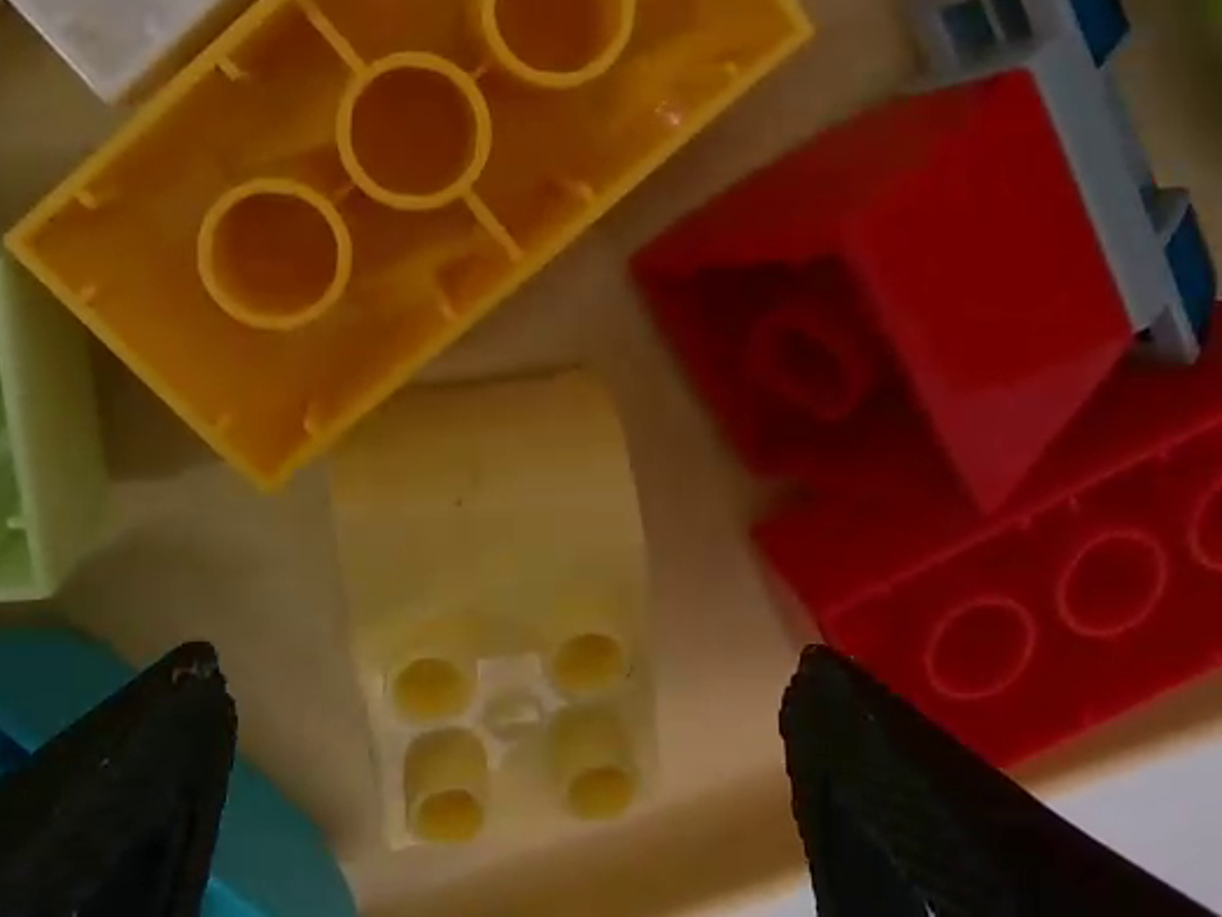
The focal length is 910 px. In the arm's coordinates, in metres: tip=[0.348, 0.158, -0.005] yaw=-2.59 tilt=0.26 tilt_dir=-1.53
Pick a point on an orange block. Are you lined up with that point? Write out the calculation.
Orange block: pixel (413, 131)
Where the gripper would land: (501, 681)
Error right in the picture ≈ -0.008 m
Error up in the picture ≈ 0.056 m
Picture right, in the arm's axes = (cos(yaw), sin(yaw)) = (cos(-2.59), sin(-2.59)) = (-0.852, -0.524)
Picture up, in the arm's axes = (-sin(yaw), cos(yaw)) = (0.524, -0.852)
Move = error right × picture right + error up × picture up = -0.008 × (-0.852, -0.524) + 0.056 × (0.524, -0.852) = (0.036, -0.044) m
New position = tip + move = (0.348, 0.158) + (0.036, -0.044) = (0.384, 0.114) m
Distance to move = √(0.036² + (-0.044)²) = 0.057 m
Lined up (within 0.02 m)? 0.057 ≥ 0.02, so no
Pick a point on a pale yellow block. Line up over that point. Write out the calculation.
Pale yellow block: pixel (493, 593)
Where the gripper would land: (501, 681)
Error right in the picture ≈ -0.001 m
Error up in the picture ≈ 0.010 m
Picture right, in the arm's axes = (cos(yaw), sin(yaw)) = (cos(-2.59), sin(-2.59)) = (-0.852, -0.524)
Picture up, in the arm's axes = (-sin(yaw), cos(yaw)) = (0.524, -0.852)
Move = error right × picture right + error up × picture up = -0.001 × (-0.852, -0.524) + 0.010 × (0.524, -0.852) = (0.006, -0.008) m
New position = tip + move = (0.348, 0.158) + (0.006, -0.008) = (0.354, 0.150) m
Distance to move = √(0.006² + (-0.008)²) = 0.010 m
Lined up before the move (within 0.02 m)? 0.010 < 0.02, so yes
